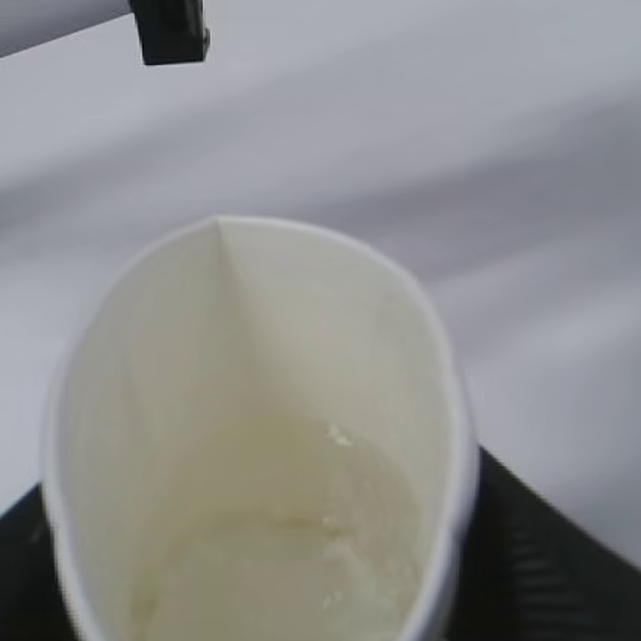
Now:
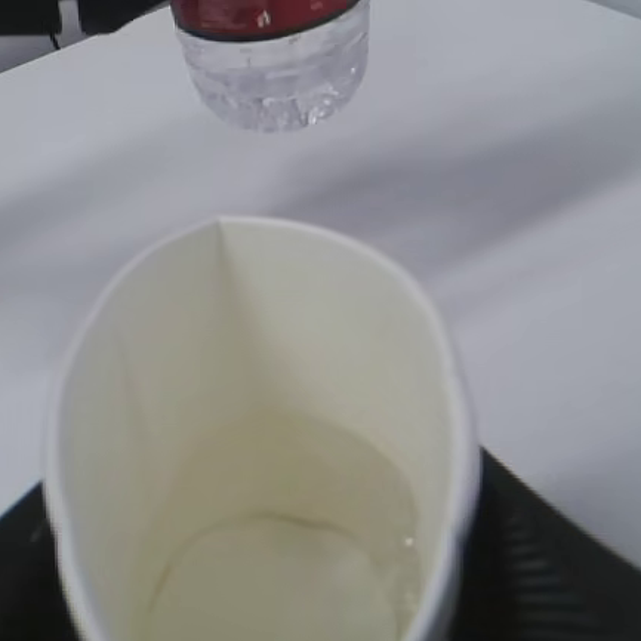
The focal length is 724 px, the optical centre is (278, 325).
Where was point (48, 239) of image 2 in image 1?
[118, 200]
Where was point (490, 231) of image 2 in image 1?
[576, 223]
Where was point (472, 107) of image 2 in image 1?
[562, 93]
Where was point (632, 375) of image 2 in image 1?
out of view
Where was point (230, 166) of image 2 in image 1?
[304, 139]
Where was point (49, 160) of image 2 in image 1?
[122, 122]
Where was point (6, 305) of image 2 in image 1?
[75, 263]
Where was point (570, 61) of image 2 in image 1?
out of view
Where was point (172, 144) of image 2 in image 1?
[246, 113]
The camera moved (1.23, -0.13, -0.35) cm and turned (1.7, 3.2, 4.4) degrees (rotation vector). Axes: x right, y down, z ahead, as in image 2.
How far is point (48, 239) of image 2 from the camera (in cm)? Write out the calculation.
Match in image 1: (118, 200)
Lens distortion: small
With the camera's turn undone = (118, 200) rotated by (-1.7, -3.2, -4.4) degrees = (67, 235)
Disparity in x = 67 - 48 = 19 px
Pixels from centre = 67 - 278 = -211 px
Depth = (focal length · move right - pixels from centre · move ahead) / disparity = (724 · 1.23 - (-211) · (-0.35)) / 19 = (890.52 - 73.85) / 19 = 816.67 / 19 = 43.0 cm
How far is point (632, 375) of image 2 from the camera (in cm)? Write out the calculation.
Match in image 1: out of view, so can't triangulate
Depth ≈ 25.7 cm
